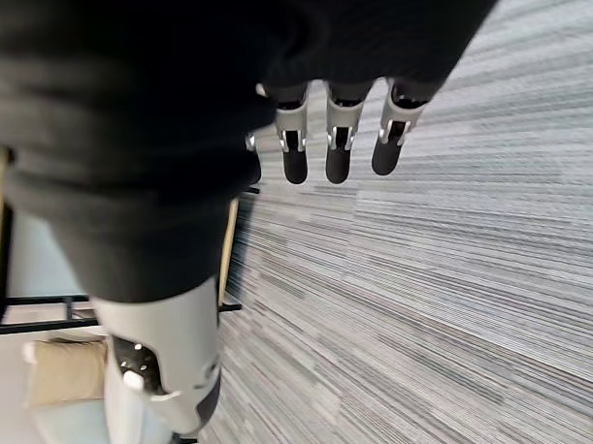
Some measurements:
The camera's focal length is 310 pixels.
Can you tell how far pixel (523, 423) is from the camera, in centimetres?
53
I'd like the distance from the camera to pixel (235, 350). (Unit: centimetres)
128
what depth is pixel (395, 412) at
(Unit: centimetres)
71
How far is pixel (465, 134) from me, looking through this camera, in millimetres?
674
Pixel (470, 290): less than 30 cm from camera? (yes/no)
No
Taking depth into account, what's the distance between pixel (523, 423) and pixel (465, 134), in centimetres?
55
